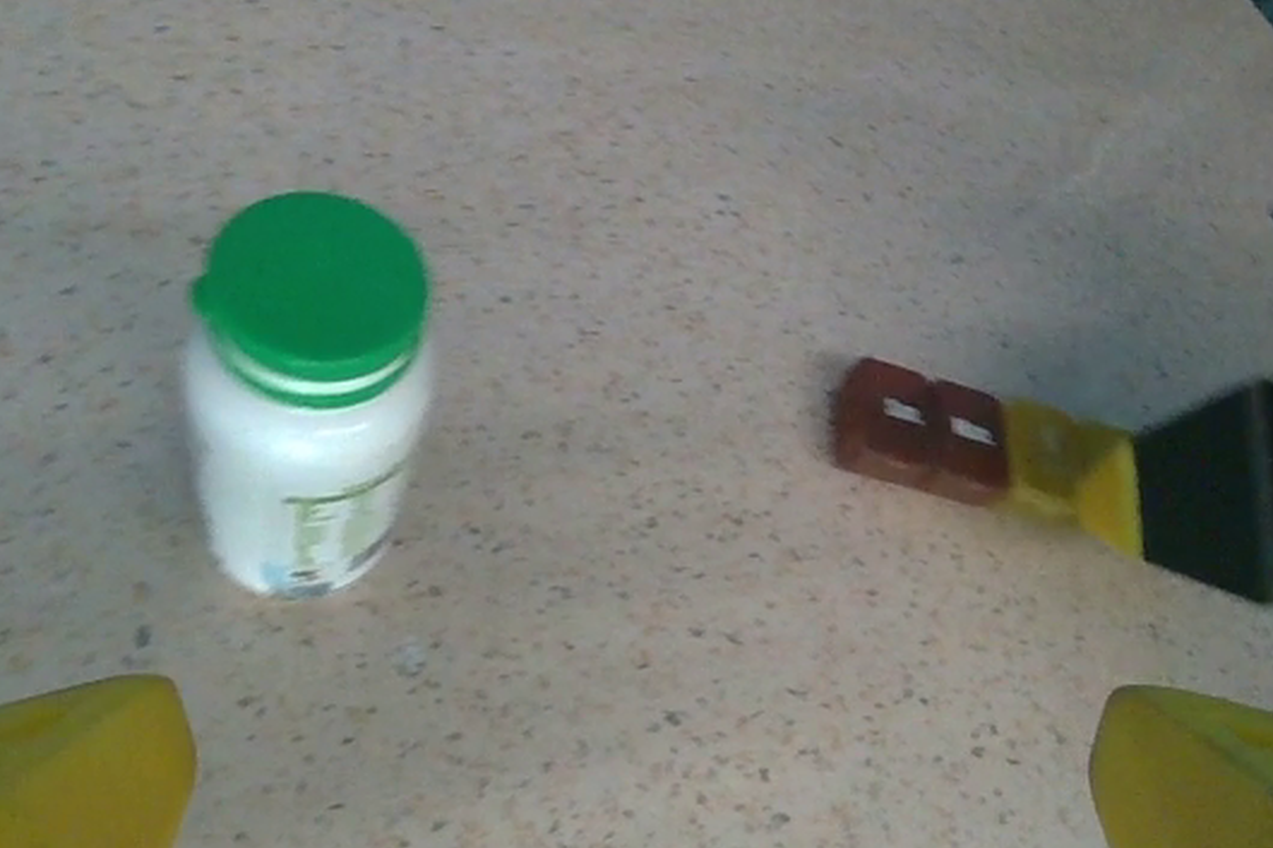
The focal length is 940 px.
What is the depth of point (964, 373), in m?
0.365
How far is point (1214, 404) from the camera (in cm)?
25.4
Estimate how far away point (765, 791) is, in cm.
25.2
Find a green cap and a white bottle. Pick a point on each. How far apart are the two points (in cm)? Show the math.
Green cap: at (313, 289), depth ≈ 16.6 cm
White bottle: at (306, 354), depth ≈ 16.0 cm
Difference in the image plane ≈ 1.2 cm
Depth difference = 16.6 - 16.0 = 0.6 cm
Distance = √(difference in the image plane² + depth difference²) = √(1.2² + 0.6²) = 1.3 cm
